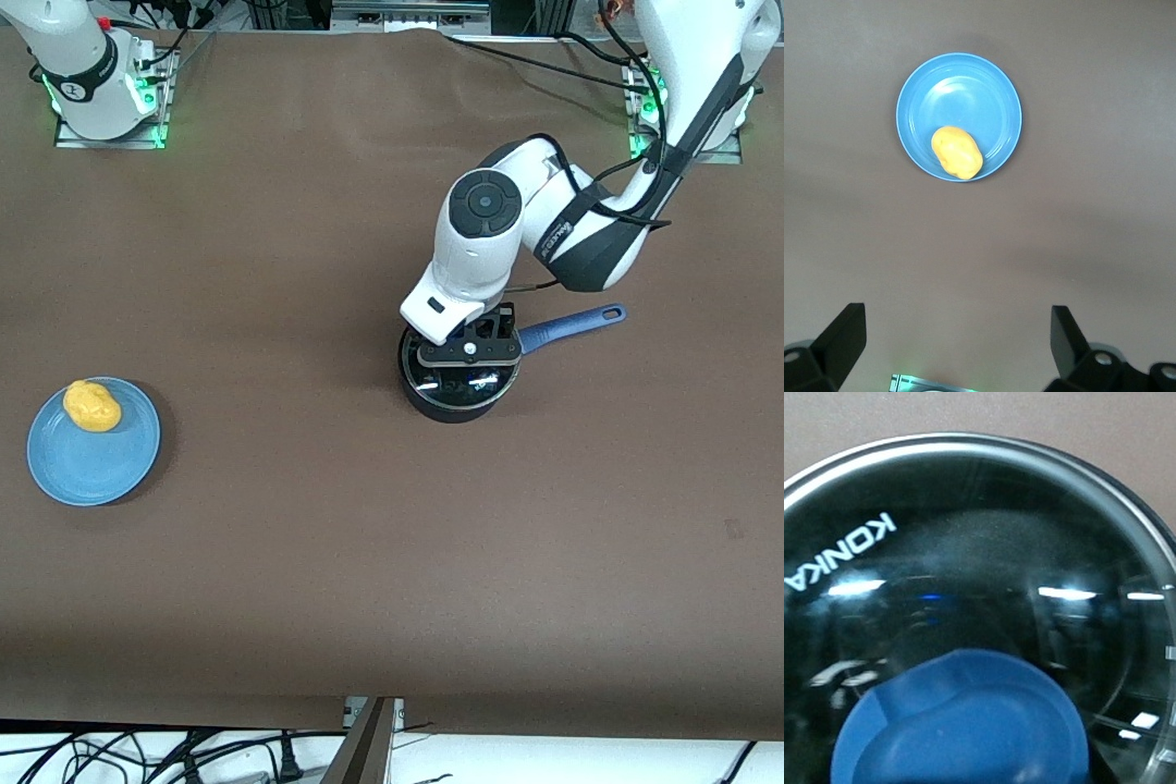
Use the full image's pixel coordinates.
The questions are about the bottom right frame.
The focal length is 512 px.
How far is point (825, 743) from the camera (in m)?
0.161
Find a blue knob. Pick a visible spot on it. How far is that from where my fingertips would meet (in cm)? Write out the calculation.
Where the fingertips would meet: pixel (979, 751), depth ≈ 16.4 cm
Blue knob: pixel (962, 758), depth ≈ 11.6 cm
Ahead = object depth − fingertip depth = 11.6 − 16.4 = -4.8 cm
Right of the fingertips ≈ -0.1 cm
Down from the fingertips ≈ -1.7 cm
Total distance = √(ahead² + right² + down²) = √((-4.8)² + (-0.1)² + (-1.7)²) = 5.1 cm
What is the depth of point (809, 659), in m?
0.162
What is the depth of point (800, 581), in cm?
16.1
